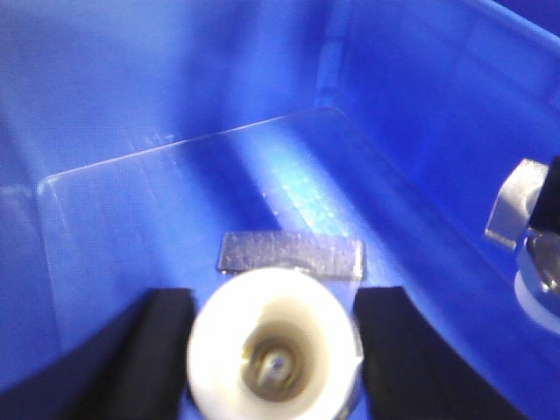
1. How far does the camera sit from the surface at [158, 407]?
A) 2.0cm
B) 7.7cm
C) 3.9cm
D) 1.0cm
B
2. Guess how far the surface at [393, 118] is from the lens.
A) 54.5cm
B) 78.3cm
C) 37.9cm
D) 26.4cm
C
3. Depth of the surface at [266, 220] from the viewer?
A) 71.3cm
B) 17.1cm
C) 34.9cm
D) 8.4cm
C
